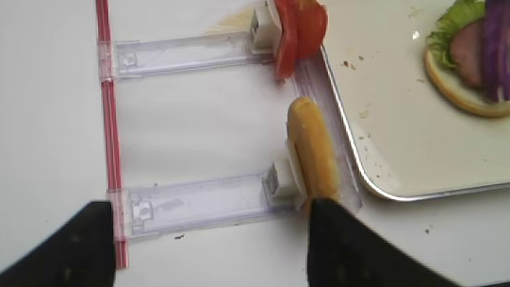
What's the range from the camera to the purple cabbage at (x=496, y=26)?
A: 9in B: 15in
B: 15in
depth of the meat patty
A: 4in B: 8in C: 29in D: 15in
D: 15in
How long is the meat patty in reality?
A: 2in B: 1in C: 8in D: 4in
A: 2in
